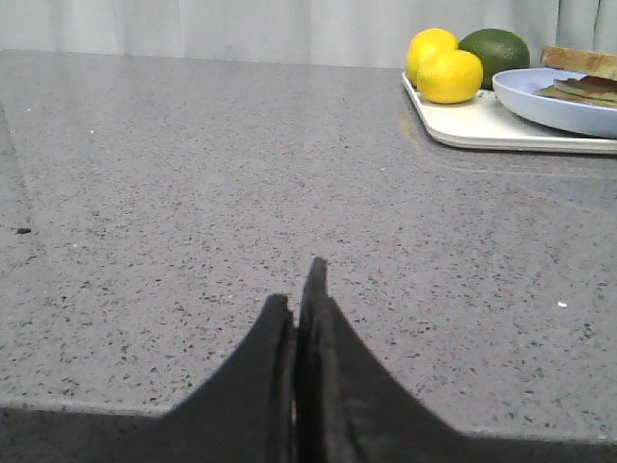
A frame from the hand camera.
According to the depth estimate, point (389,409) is 7 cm from the camera.
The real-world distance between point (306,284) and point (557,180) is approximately 32 cm.
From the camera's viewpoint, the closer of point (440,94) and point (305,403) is point (305,403).
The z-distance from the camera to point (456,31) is 73 cm.
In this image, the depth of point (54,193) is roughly 35 cm.
